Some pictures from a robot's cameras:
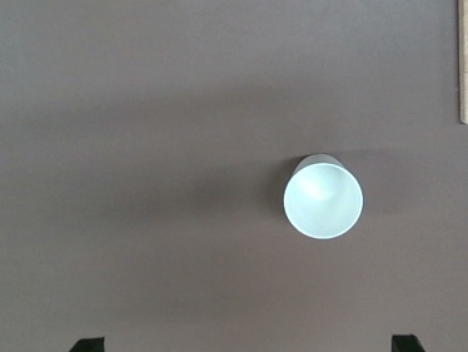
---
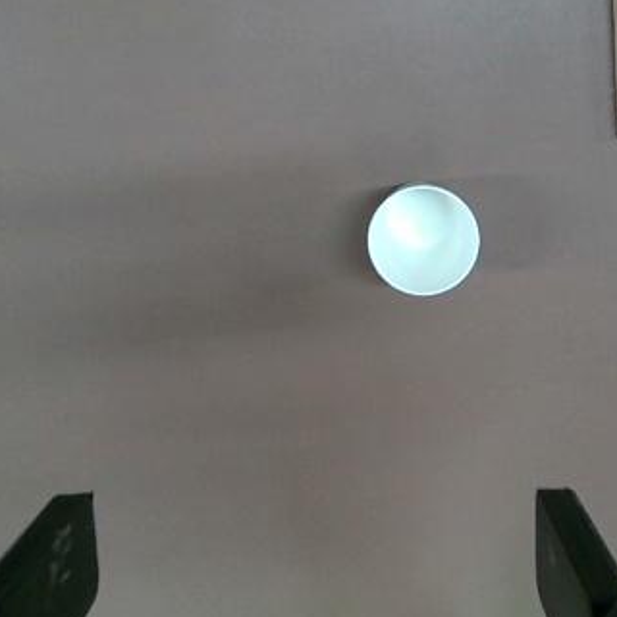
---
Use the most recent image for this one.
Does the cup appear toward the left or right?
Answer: right
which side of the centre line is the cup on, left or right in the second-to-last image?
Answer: right
